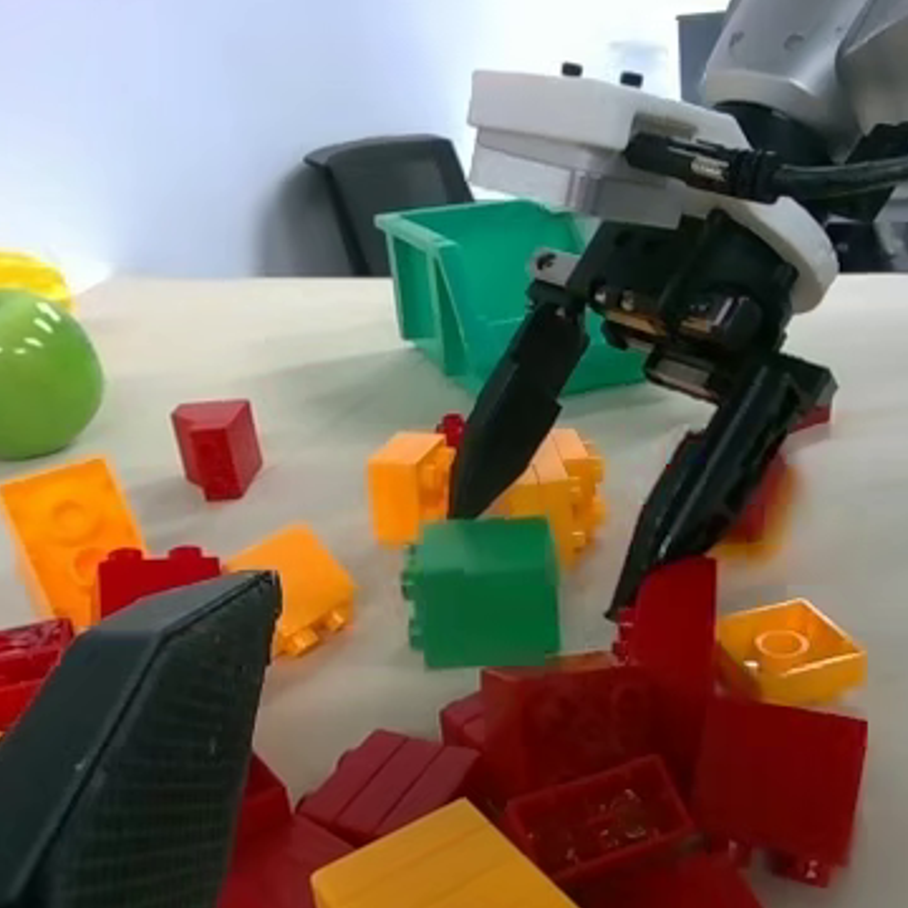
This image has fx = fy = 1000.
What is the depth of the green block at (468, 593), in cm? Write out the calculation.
True size ≈ 4.2 cm
Edge pixels: (407, 596), (556, 590)
Size in pixels = √((556 - 407)² + (596 - 590)²) = 149 px
Distance = focal length × true size / size in pixels = 1000 × 4.2 / 149 = 28.2 cm
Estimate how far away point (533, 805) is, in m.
0.189
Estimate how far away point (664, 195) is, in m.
0.244
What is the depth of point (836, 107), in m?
0.266
